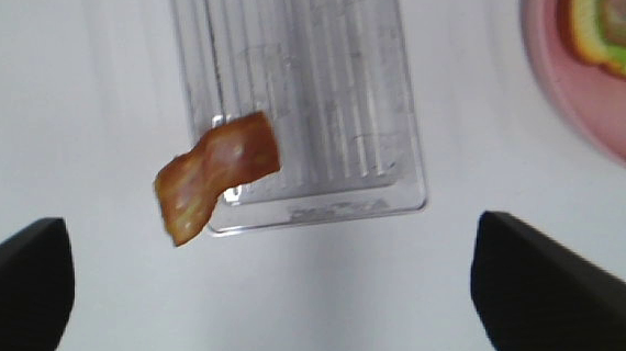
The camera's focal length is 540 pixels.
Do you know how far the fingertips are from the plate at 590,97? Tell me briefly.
From the fingertips, the distance to the plate at 590,97 comes to 31.3 cm.
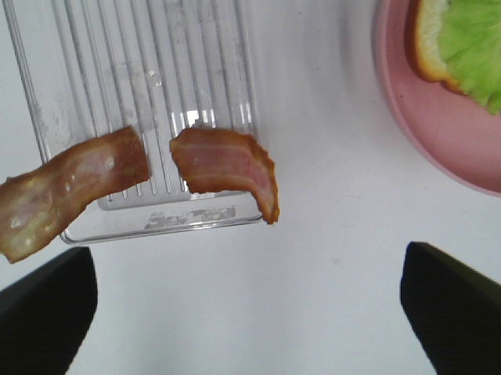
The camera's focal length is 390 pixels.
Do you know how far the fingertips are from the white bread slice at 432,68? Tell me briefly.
From the fingertips, the distance to the white bread slice at 432,68 comes to 20.3 cm.
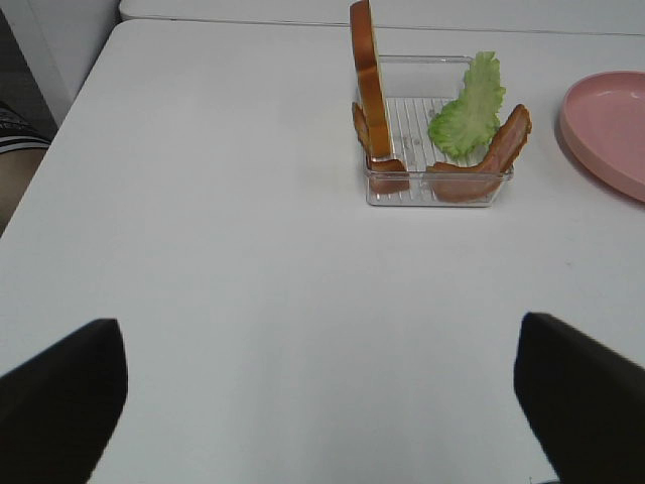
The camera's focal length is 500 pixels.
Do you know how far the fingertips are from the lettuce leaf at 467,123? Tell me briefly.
From the fingertips, the distance to the lettuce leaf at 467,123 comes to 44.8 cm.
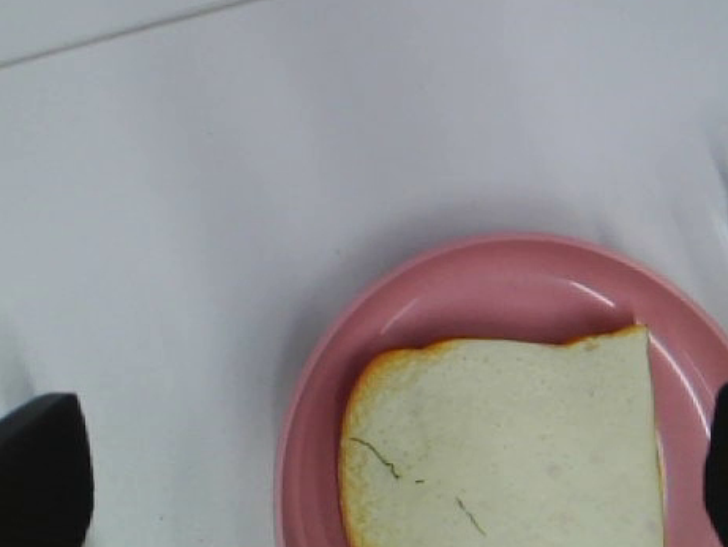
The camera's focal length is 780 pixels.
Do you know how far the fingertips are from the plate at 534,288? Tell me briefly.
From the fingertips, the distance to the plate at 534,288 comes to 22.8 cm.
